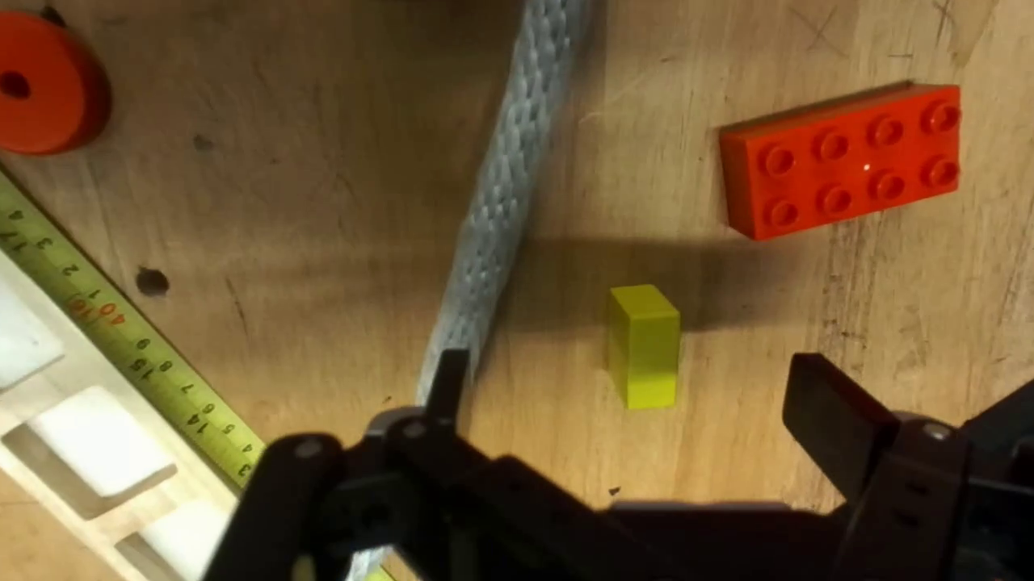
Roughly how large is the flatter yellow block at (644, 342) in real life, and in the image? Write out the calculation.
True size ~ 4.0 cm
Endpoints: (644, 285), (644, 407)
Apparent size = 407 - 285 = 122 px
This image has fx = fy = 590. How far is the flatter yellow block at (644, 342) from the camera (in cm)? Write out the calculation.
Distance from the camera = focal length * true size / apparent size = 590 * 4.0 / 122 = 19.3 cm
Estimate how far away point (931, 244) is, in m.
0.207
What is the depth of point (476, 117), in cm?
17.9
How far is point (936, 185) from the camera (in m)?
0.175
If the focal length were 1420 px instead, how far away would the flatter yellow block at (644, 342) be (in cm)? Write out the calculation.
Distance from the camera = focal length * true size / apparent size = 1420 * 4.0 / 122 = 46.6 cm
